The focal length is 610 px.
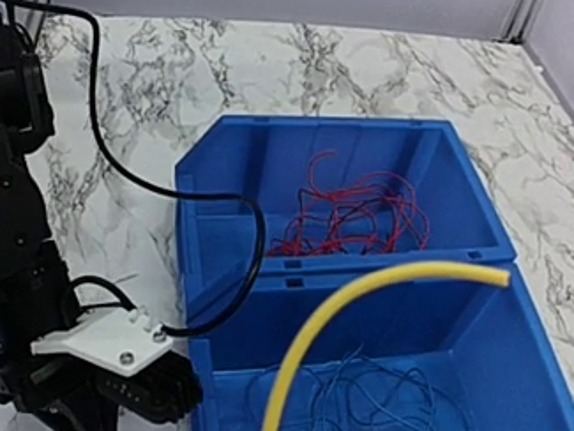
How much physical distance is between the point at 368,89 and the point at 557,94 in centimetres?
30.6

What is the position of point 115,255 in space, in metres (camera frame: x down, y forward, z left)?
(0.035, 0.509, 0.147)

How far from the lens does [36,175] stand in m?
0.551

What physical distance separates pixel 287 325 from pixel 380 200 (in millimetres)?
199

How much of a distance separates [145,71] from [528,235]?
1.530 ft

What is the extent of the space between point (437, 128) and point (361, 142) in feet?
0.226

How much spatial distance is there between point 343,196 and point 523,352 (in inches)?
8.88

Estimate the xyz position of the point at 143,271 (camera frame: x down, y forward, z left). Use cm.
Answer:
(4.7, 50.4, 12.0)

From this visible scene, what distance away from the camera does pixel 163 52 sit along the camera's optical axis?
2.332 feet

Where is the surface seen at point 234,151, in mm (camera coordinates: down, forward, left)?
(-52, 493, 43)

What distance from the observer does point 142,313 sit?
332 mm

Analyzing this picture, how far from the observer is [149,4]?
0.813 metres

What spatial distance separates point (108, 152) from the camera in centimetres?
57.5

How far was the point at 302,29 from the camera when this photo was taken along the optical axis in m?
0.796

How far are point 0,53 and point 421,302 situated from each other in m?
0.322

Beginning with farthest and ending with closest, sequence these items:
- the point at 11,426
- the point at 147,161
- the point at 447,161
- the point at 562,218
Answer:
the point at 562,218, the point at 147,161, the point at 447,161, the point at 11,426

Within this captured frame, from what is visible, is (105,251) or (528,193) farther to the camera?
(528,193)

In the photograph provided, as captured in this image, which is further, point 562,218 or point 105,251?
point 562,218

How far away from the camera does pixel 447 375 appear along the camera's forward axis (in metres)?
0.484

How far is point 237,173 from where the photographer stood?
0.513 m

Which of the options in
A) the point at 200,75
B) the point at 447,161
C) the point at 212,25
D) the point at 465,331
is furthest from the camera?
the point at 212,25

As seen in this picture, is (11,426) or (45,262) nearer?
(45,262)

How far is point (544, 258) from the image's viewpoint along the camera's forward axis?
0.595 m
